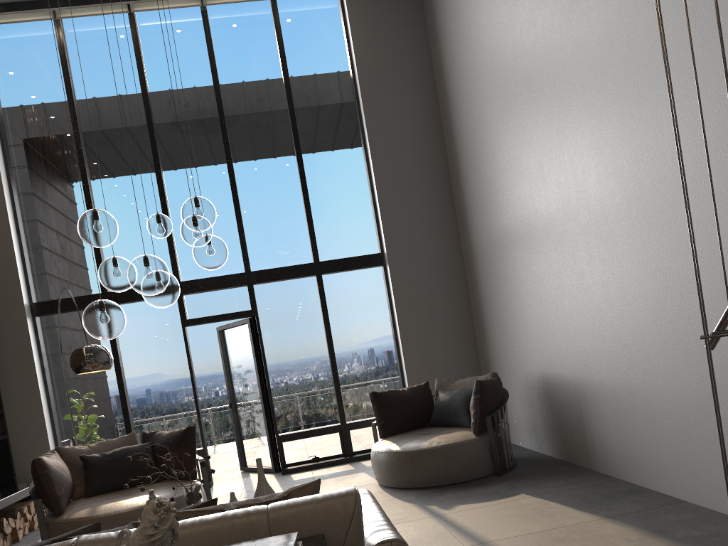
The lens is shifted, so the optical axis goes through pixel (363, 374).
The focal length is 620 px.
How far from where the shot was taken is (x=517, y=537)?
3.89 m

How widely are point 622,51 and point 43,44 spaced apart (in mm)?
6748

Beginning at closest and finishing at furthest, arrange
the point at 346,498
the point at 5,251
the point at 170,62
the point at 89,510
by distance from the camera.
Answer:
the point at 346,498 < the point at 89,510 < the point at 5,251 < the point at 170,62

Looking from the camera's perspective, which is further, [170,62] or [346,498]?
[170,62]

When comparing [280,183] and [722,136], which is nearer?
[722,136]

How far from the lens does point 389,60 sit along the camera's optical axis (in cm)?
767

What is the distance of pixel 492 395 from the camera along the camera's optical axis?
18.8 ft

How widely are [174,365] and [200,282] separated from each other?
42.1 inches

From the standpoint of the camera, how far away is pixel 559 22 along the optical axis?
4625 millimetres

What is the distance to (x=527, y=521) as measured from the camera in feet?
13.7

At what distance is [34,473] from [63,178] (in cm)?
409

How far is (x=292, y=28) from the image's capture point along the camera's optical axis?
7.79m

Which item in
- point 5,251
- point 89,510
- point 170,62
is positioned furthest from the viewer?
point 170,62

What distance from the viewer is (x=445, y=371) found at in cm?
780

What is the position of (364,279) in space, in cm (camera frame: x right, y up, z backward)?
(0, 121, -793)

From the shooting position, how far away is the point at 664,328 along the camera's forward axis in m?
3.98

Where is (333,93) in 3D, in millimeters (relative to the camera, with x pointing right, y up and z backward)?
(-382, 3548, -7861)

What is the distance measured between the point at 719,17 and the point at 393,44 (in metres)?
6.82

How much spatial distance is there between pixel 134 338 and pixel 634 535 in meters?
6.07

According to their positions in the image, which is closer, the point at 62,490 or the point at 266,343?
the point at 62,490

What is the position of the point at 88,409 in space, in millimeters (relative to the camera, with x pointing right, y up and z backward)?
(-3332, -421, -7527)

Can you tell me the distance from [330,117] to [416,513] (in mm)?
5345

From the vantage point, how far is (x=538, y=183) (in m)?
5.40
